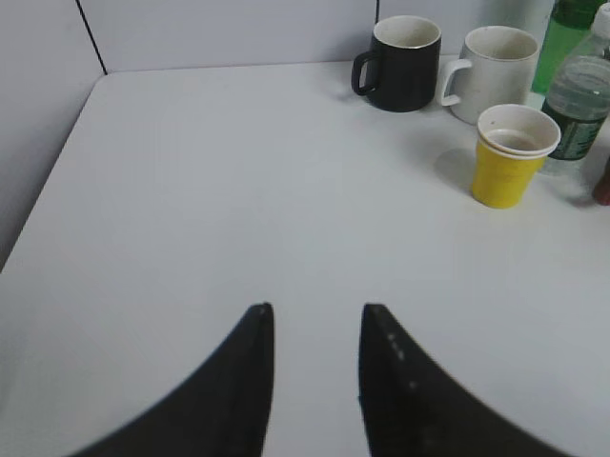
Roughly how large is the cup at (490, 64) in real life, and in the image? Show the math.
True size ≈ 12.0 cm
Edge pixels: (470, 123), (503, 27)
Apparent size = √((503 − 470)² + (123 − 27)²) = 102 px
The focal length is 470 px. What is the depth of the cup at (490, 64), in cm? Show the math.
Depth = focal length × true size ÷ apparent size = 470 × 12.0 ÷ 102 = 55.3 cm
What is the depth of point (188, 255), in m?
0.44
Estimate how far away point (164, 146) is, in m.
0.55
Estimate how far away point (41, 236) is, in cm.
45.9
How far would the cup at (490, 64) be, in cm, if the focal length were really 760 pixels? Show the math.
Depth = focal length × true size ÷ apparent size = 760 × 12.0 ÷ 102 = 89.4 cm
